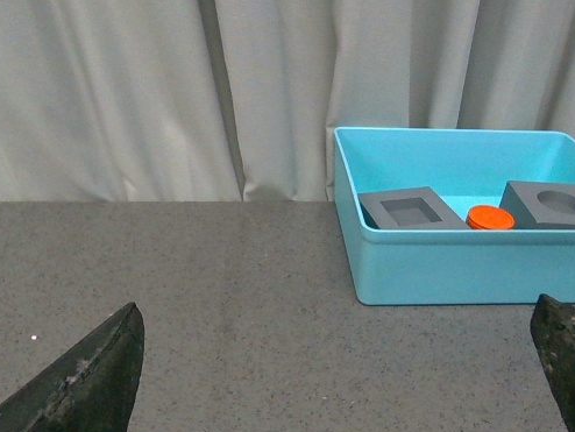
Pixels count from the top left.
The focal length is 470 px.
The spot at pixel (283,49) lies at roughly 22 in from the camera.
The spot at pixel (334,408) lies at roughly 15 in from the camera.
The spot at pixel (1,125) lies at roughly 23 in from the camera.
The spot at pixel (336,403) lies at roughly 15 in from the camera.
